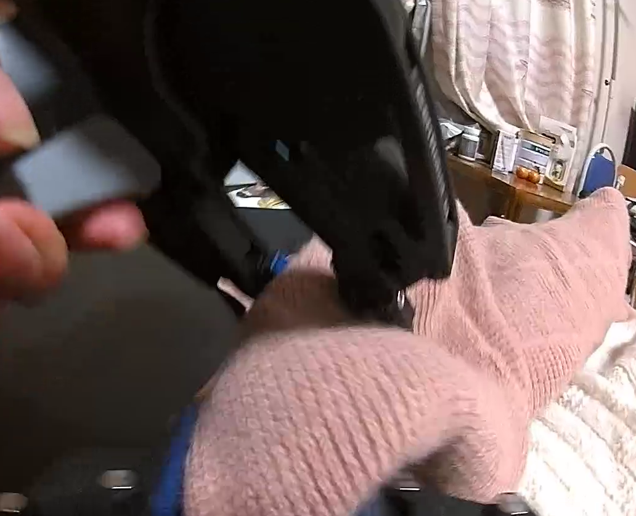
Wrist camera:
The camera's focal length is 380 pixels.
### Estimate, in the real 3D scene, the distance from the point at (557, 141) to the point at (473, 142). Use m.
Looks like 0.33 m.

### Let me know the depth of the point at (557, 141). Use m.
The point at (557, 141) sits about 1.08 m away.

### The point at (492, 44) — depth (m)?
The camera is 1.04 m from the point at (492, 44).

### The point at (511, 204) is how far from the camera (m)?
About 0.92 m.

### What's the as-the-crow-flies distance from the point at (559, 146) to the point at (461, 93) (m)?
0.38 m or so.

